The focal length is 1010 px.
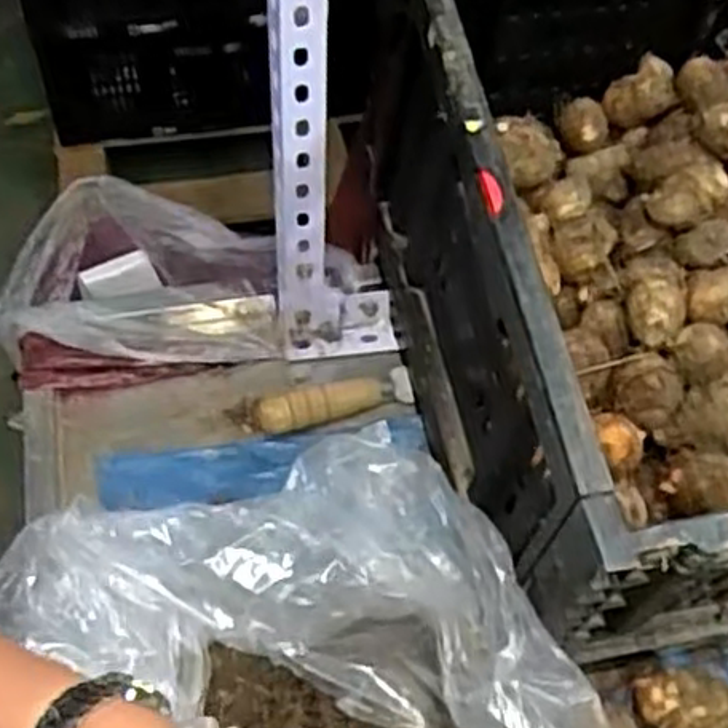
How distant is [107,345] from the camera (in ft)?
2.380

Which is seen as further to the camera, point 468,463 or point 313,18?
point 468,463

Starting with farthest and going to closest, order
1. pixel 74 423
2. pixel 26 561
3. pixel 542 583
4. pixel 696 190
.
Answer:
pixel 74 423, pixel 696 190, pixel 26 561, pixel 542 583

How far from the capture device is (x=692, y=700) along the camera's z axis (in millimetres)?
572

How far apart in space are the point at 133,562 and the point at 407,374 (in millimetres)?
270

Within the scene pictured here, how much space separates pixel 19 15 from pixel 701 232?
176.0 centimetres

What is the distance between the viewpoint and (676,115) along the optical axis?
2.310 ft

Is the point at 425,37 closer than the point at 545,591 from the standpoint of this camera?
No

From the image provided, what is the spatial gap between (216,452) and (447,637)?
24.6 centimetres

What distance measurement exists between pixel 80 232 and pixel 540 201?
465 millimetres

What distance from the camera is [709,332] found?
1.985 ft

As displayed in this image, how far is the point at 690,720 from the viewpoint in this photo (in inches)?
22.47

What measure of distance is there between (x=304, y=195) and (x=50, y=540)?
0.908 feet

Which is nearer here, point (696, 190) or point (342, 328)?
point (696, 190)

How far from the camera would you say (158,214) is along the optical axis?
3.065 feet

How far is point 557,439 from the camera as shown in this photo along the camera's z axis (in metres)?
0.450

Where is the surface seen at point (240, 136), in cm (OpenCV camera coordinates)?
(-27.2, -49.8, 222.4)

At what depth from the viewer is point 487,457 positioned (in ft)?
1.982

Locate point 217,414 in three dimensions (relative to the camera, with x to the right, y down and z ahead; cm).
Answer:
(-10.5, 3.6, 72.0)

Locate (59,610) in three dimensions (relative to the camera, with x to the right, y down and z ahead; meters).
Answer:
(-0.165, 0.134, 0.538)

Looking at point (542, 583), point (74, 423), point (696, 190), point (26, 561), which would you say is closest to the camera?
point (542, 583)

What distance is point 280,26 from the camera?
54.5cm

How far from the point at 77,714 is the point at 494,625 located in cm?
24.4
